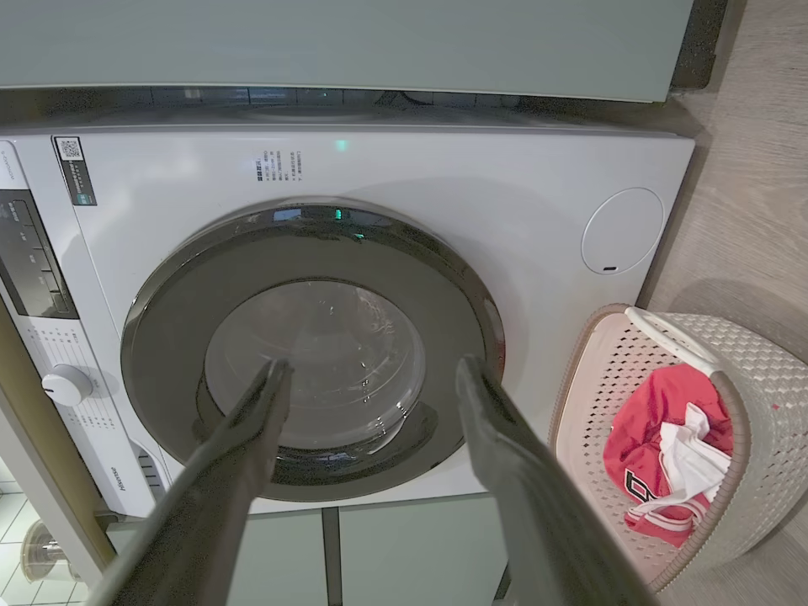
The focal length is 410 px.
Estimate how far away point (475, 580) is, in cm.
91.3
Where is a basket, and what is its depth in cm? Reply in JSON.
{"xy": [780, 401], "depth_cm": 32.6}
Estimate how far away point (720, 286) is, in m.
0.483
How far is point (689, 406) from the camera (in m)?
0.463
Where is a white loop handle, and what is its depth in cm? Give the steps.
Pixel: (694, 354)
Edge pixels: (627, 308), (718, 370)
Apparent span = √((718 − 627)² + (370 − 308)²) = 110 px
True span ≈ 9.8 cm
Distance = focal length × true span / apparent span = 410 × 9.8 / 110 = 36.5 cm
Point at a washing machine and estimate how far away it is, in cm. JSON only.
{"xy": [369, 242], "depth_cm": 43.2}
